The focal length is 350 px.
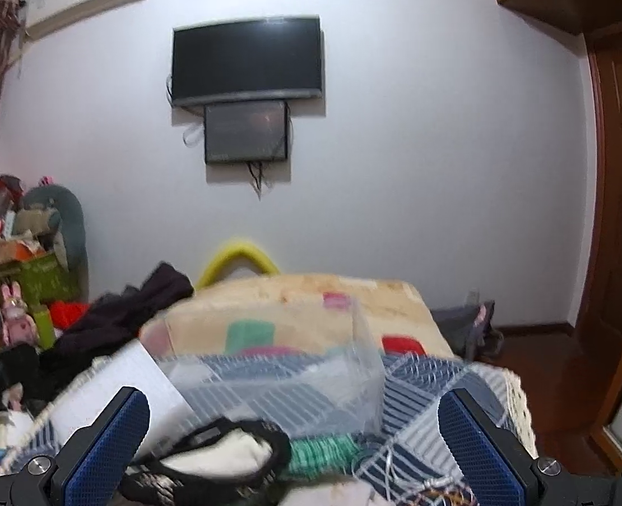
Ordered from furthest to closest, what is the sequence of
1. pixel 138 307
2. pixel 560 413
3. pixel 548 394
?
pixel 548 394 → pixel 560 413 → pixel 138 307

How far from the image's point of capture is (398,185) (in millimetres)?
1681

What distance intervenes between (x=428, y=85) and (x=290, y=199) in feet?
3.088

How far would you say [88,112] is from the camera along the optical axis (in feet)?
4.998

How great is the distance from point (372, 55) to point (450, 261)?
1153mm

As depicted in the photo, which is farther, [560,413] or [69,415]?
[560,413]

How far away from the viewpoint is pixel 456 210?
1716mm

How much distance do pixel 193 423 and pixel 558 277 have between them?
2300mm

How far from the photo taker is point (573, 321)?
5.982ft

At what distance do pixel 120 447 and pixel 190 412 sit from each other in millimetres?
173

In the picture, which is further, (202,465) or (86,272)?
(86,272)

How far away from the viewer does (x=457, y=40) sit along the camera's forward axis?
150.8 centimetres

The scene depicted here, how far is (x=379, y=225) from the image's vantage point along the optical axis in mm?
1725

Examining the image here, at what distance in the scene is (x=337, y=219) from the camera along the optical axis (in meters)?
1.711

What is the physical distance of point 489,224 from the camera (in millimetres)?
1735

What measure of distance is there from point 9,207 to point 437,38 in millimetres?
2518

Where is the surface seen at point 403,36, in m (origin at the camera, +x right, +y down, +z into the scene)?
(0.486, -1.137, 1.507)

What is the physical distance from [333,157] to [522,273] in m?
1.293

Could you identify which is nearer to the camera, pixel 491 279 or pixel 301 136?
pixel 301 136

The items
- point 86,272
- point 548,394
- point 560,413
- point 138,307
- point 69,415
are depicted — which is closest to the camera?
point 69,415

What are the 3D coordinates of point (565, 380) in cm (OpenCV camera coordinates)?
(138.5, 62.1, 139.5)

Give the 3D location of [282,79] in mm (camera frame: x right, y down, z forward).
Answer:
(-124, -824, 1490)

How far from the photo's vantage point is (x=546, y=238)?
1.759 m
